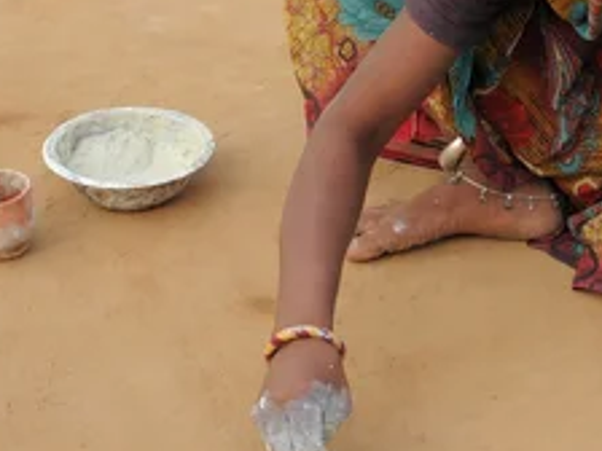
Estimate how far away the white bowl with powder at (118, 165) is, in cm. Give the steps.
Opposite edges: (41, 154), (214, 154)
True size ≈ 29.9 cm
Size in the image = 214 - 41 = 173 px
Focal length ≈ 1790 px
Distance from the camera = focal length · true size / size in the image = 1790 · 29.9 / 173 = 309.4 cm
